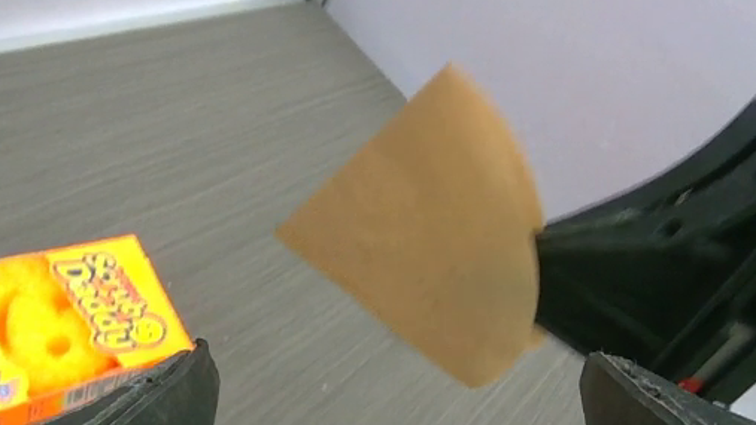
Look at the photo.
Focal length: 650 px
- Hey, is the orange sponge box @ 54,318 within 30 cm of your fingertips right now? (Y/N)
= N
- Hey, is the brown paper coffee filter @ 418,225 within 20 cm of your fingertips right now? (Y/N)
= Y
